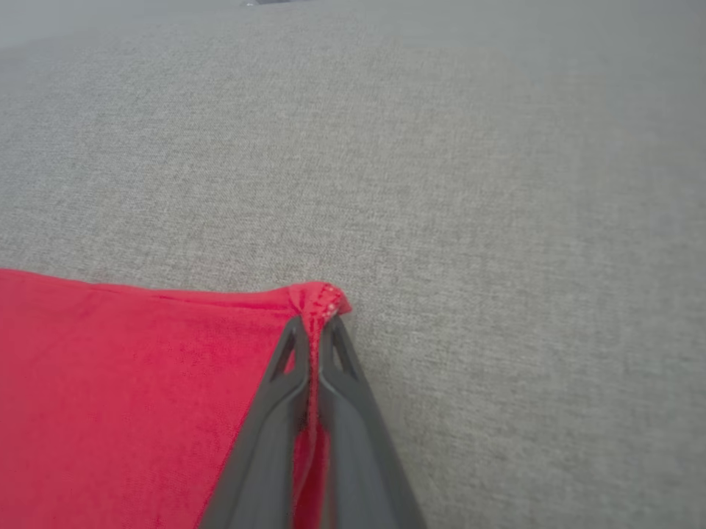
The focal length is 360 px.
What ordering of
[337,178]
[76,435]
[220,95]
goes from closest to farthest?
[76,435] → [337,178] → [220,95]

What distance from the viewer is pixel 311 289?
0.11 metres

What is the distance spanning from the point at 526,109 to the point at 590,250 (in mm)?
68

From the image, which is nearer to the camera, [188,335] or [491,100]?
[188,335]

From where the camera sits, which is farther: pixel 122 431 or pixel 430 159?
pixel 430 159

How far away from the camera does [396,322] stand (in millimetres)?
110

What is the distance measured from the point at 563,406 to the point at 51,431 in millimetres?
142

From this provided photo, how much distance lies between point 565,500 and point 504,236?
72 millimetres

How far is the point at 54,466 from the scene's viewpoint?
0.298 feet

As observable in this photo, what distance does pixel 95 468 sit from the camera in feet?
0.30

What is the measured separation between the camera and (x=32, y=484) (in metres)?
0.09

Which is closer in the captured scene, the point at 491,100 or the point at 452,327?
the point at 452,327

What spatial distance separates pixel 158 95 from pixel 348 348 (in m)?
0.19

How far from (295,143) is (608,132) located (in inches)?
4.70

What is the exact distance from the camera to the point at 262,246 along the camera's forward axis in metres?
0.13

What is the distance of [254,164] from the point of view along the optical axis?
0.15m

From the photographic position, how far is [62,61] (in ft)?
0.78

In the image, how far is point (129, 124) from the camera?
0.579 ft

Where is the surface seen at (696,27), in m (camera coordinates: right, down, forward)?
(0.162, -0.112, 0.180)

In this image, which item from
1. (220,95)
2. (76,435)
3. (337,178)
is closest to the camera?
(76,435)

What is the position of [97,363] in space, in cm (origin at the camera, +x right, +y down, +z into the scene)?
(-8.1, 3.2, 10.6)

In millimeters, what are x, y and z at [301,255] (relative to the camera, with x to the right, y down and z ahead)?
(-18, -3, 125)
